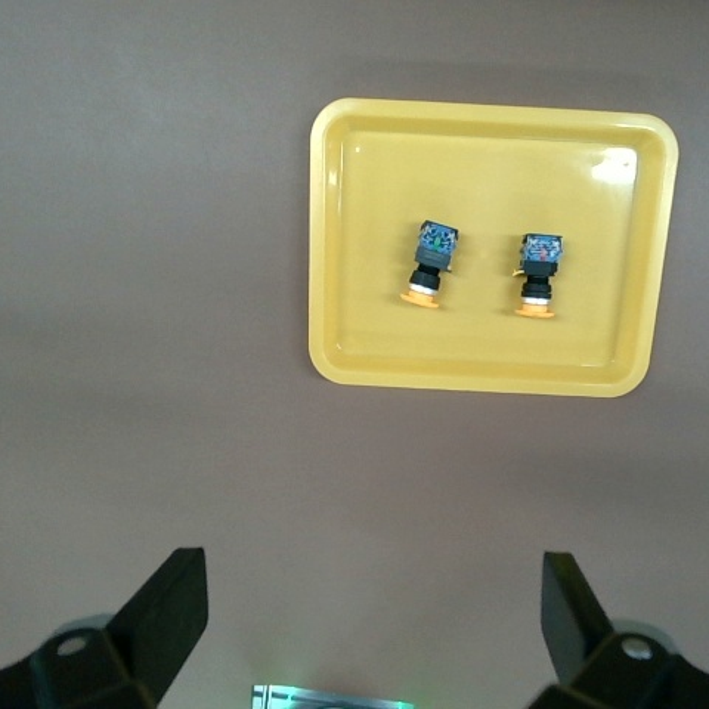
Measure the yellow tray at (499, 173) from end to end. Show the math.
Physical size: about 33.3 cm
Opposite edges: (310, 239), (664, 257)
Size in the image = sqrt((664 - 310)^2 + (257 - 239)^2) = 354 px
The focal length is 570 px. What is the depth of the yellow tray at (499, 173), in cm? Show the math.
Distance from the camera = focal length * physical size / size in the image = 570 * 33.3 / 354 = 53.6 cm
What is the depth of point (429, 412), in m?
0.597
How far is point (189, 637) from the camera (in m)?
0.140
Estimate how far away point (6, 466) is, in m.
0.616
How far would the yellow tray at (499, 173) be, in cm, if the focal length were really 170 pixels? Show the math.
Distance from the camera = focal length * physical size / size in the image = 170 * 33.3 / 354 = 16.0 cm
